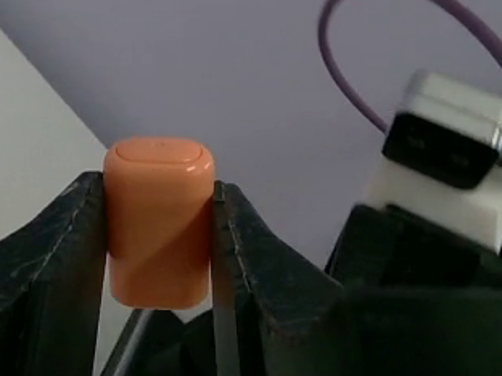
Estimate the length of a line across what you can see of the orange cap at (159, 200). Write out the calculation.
True size ≈ 4.0 cm
Edge pixels: (159, 138), (159, 307)
Size in pixels = 307 − 138 = 169 px
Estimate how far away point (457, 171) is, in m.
0.254
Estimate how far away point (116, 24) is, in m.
0.770
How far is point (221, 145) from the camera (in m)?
0.798
